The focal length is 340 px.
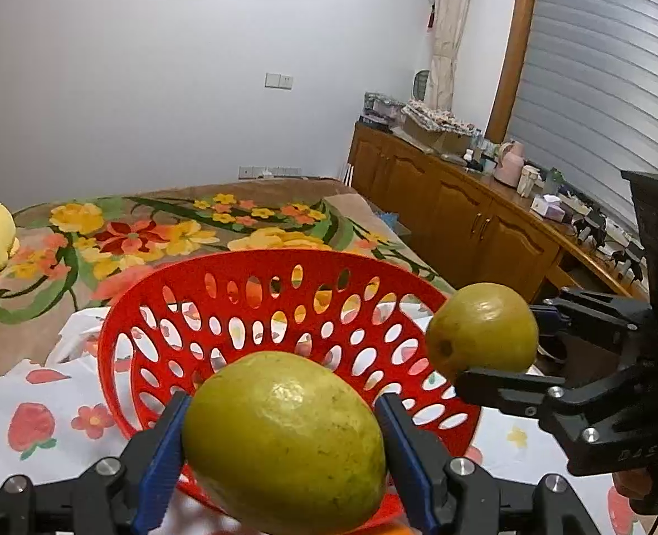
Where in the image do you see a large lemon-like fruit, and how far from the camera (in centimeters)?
[284,446], 7.7 centimeters

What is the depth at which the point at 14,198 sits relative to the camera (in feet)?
4.28

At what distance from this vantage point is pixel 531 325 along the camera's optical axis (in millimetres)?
144

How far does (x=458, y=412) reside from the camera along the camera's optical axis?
0.648 feet

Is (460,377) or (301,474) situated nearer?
(301,474)

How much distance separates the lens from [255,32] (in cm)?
155.5

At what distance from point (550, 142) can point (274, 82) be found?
1.58 m

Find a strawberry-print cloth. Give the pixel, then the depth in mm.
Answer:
(11, 429), 156 mm

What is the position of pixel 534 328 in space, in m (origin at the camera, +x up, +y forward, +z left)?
(-0.026, 0.144, -0.101)

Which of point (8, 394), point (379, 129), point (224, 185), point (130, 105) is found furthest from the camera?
point (379, 129)

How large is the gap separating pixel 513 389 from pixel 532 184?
5.641ft

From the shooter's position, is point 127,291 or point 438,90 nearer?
point 127,291

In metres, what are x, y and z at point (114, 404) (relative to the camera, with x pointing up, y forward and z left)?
(-0.060, 0.124, 0.097)

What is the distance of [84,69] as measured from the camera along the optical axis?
47.16 inches

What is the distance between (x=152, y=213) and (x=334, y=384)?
1118 millimetres

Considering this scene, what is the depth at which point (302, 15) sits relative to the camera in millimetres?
1601

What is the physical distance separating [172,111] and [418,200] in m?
1.42

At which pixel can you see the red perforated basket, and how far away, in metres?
[291, 329], 0.303 metres

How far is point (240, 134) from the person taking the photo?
188.0cm

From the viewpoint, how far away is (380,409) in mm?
106
